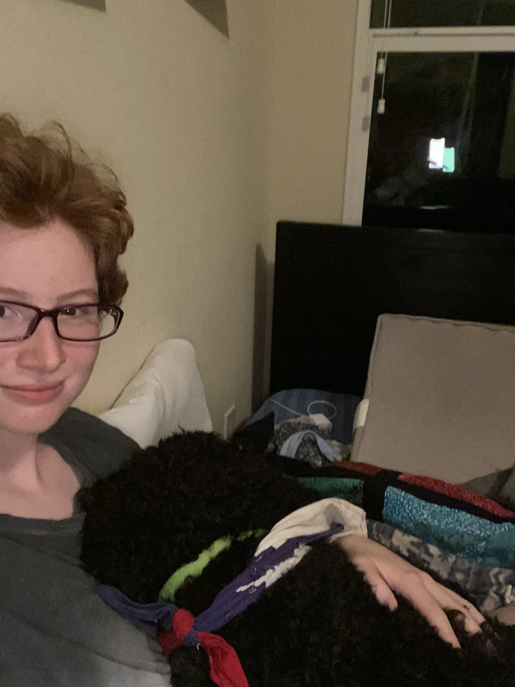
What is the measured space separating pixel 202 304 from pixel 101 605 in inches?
39.4

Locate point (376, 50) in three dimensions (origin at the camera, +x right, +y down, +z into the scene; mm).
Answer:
(463, -1142, 1899)

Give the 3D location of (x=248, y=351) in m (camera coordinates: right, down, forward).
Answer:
(-0.04, 0.04, 2.13)

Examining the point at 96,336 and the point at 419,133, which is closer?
the point at 96,336

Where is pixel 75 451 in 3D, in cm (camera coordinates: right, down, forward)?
(-31, 18, 83)

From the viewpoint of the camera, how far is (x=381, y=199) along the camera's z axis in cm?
206

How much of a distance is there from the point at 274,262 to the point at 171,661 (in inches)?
69.4

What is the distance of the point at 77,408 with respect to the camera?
925 millimetres

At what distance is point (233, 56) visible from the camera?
1.54 meters

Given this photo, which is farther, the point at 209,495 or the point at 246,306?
the point at 246,306

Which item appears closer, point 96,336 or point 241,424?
point 96,336

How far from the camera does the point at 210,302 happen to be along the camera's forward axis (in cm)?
158

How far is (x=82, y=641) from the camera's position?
0.59 meters

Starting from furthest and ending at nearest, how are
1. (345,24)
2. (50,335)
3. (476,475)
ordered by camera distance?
(345,24)
(476,475)
(50,335)

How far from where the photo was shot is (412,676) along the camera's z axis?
608 millimetres

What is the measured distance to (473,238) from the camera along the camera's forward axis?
1.78 metres

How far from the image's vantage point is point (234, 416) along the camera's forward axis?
1986mm

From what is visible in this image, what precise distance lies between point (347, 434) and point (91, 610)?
1432 millimetres

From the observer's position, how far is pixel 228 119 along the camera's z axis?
5.10ft

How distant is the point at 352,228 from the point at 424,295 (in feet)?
1.26

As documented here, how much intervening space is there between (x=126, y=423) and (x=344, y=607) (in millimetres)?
509

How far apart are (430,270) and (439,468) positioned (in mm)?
758

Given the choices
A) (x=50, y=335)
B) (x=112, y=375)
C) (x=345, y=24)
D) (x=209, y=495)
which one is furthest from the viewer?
(x=345, y=24)
